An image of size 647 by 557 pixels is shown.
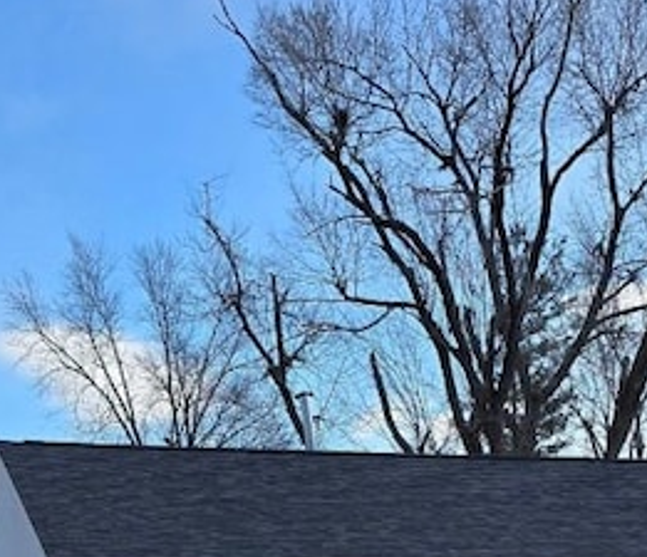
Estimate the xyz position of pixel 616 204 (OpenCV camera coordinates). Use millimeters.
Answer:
(6758, -1681, 28980)

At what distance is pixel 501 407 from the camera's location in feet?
96.2

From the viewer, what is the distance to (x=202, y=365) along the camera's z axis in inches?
1320

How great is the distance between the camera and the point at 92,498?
1285 cm

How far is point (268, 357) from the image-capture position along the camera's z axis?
31356 mm

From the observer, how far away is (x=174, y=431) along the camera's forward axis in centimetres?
3383

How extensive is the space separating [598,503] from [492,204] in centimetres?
1530

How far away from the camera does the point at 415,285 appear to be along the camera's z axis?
1198 inches

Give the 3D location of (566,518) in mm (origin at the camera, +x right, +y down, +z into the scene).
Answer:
(2853, 2826, 14341)

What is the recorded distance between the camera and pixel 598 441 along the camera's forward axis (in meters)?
32.6

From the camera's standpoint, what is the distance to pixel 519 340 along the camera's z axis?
29.6 meters

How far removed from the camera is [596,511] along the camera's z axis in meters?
14.7

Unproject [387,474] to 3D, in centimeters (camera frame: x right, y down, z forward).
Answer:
(80, 244, 1523)

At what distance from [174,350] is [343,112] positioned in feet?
27.9

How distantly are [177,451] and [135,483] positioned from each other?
1.18 m
